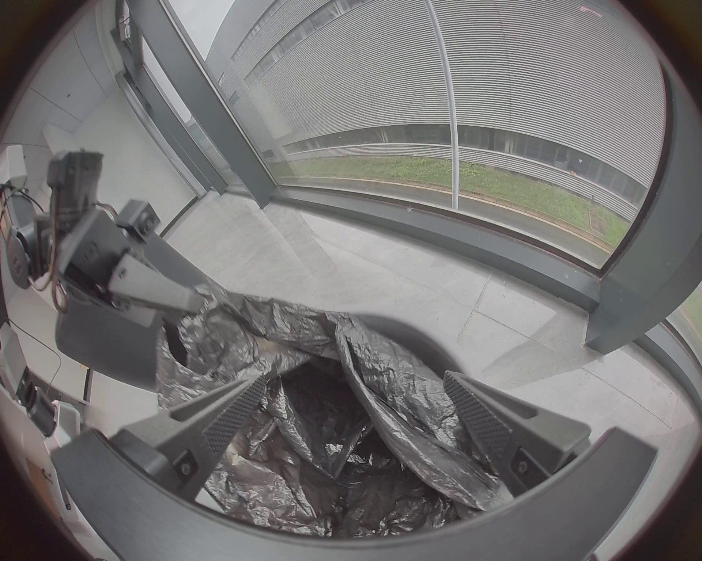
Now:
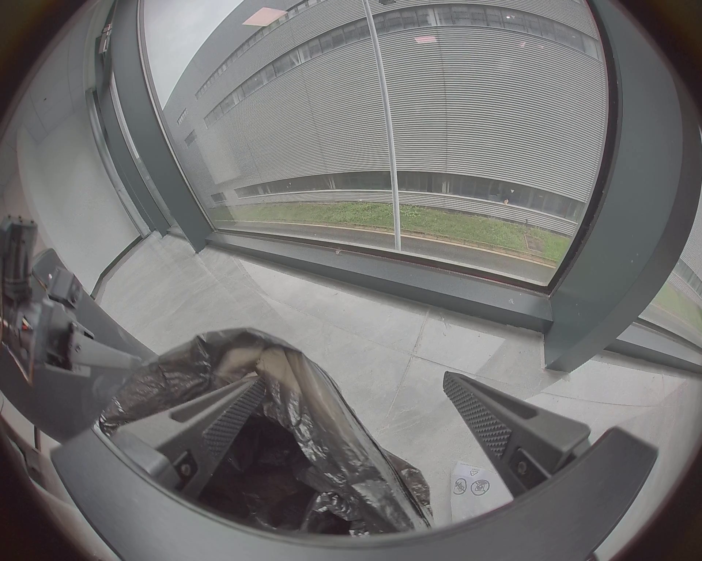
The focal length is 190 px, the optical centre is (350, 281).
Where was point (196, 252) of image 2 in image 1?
[261, 208]
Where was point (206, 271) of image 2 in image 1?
[272, 225]
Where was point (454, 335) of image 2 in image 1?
[511, 297]
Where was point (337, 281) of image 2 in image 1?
[407, 237]
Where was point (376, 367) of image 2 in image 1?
[441, 316]
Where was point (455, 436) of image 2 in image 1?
[500, 384]
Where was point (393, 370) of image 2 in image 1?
[456, 320]
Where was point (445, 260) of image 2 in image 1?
[511, 227]
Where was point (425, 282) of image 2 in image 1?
[492, 246]
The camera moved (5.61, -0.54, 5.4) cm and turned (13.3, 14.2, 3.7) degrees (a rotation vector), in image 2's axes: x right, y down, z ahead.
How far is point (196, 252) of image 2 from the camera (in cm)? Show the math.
Same point in image 1: (261, 208)
Lens distortion: too large to triangulate
Depth by eye ≈ 85.5 cm
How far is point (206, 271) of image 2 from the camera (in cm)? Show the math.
Same point in image 1: (272, 225)
Lens distortion: too large to triangulate
Depth by eye ≈ 69.1 cm
